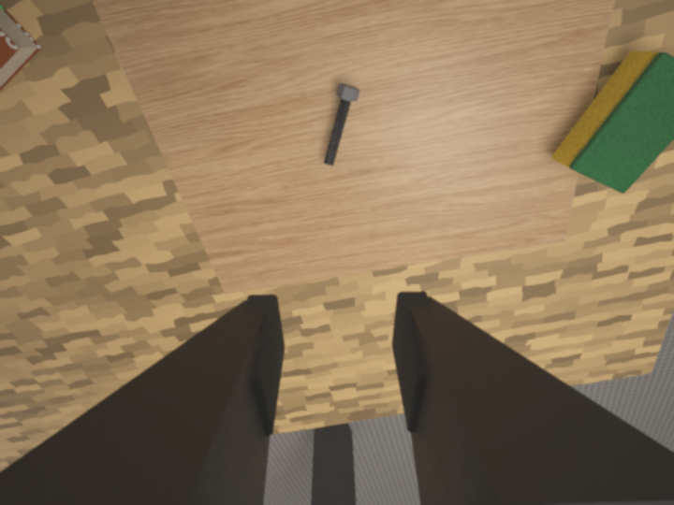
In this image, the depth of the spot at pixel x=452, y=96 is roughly 28.9 cm.
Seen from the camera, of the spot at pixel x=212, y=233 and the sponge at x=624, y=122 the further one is the spot at pixel x=212, y=233.
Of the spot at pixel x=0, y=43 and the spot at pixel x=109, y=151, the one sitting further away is the spot at pixel x=109, y=151.
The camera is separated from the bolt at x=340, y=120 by 28.7 cm.
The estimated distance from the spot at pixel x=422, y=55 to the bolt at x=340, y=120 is 8.1 cm.
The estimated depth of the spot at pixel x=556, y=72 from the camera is 28.1 cm.
